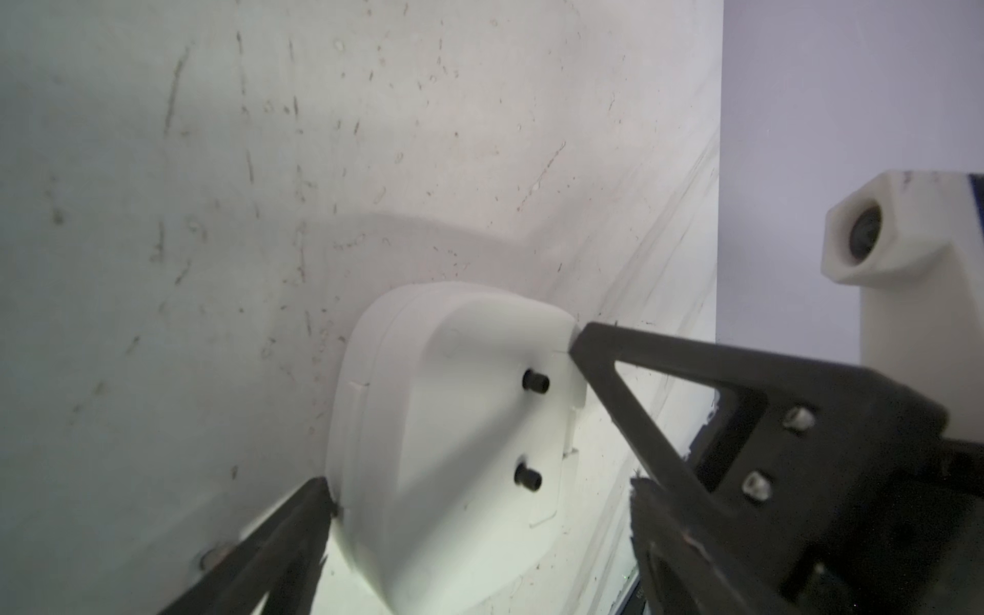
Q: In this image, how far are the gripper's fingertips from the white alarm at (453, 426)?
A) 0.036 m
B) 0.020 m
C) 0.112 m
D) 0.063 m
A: B)
